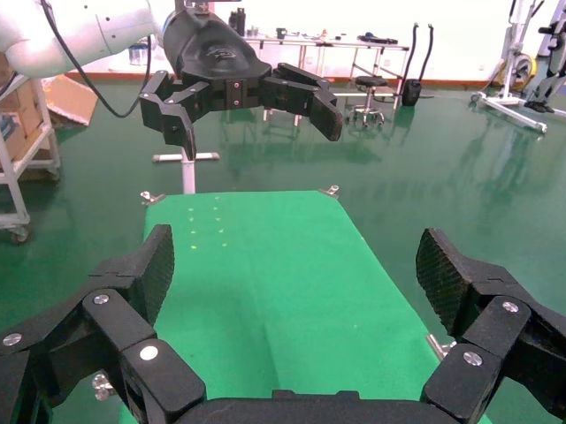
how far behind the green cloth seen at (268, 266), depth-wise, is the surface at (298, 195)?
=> 30.2 centimetres
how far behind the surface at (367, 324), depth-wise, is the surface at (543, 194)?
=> 202.4 centimetres
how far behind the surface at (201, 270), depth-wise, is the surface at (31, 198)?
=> 142.9 centimetres
